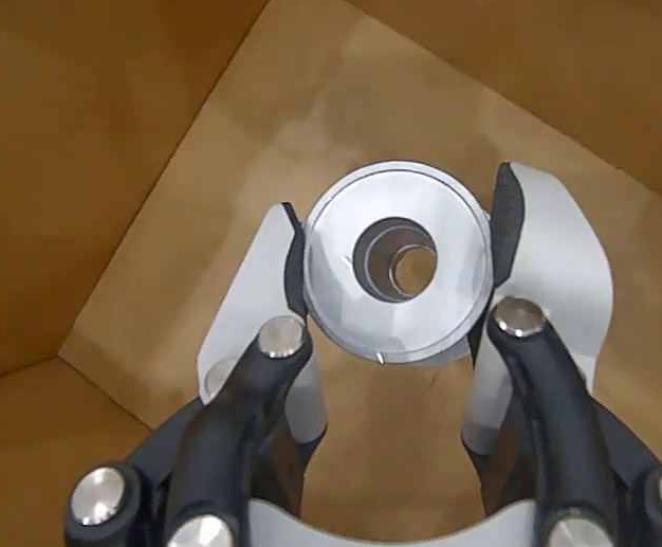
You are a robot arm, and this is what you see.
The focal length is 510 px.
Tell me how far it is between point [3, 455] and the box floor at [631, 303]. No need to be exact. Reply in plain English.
Point [3, 455] and the box floor at [631, 303] sit about 245mm from each other.
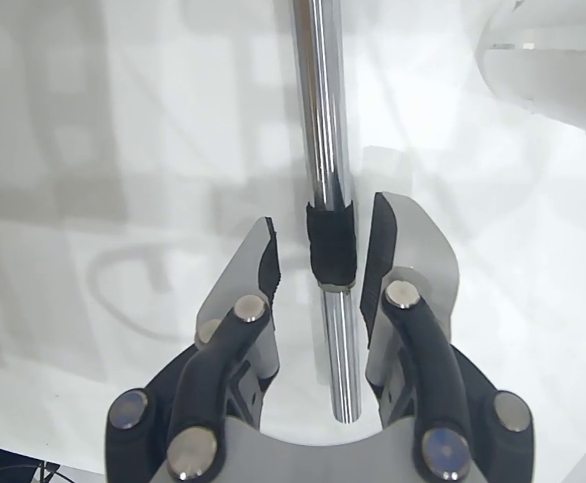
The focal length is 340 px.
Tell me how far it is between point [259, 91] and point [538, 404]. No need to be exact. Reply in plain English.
Point [259, 91] and point [538, 404] sit about 219mm from each other.
